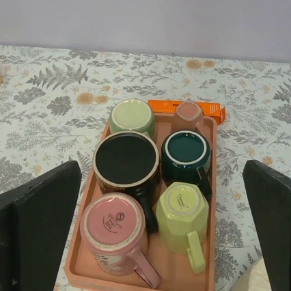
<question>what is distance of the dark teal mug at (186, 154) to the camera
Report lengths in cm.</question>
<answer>The depth is 48.7 cm.</answer>
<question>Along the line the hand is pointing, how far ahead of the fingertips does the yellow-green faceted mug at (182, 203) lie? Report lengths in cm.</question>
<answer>Something like 10.2 cm.</answer>
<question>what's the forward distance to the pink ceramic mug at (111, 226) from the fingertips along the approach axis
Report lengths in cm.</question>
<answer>7.0 cm.</answer>
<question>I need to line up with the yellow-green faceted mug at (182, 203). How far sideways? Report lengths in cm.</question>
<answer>2.6 cm right, approximately.</answer>
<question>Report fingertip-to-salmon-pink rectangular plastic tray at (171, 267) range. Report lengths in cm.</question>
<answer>36.8 cm, roughly.</answer>
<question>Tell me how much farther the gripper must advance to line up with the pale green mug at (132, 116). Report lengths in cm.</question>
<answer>Something like 27.8 cm.</answer>
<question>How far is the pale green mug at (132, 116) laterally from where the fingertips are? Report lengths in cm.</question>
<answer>For the pale green mug at (132, 116): 5.5 cm left.</answer>
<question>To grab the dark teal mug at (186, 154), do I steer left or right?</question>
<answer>Right for the dark teal mug at (186, 154).</answer>
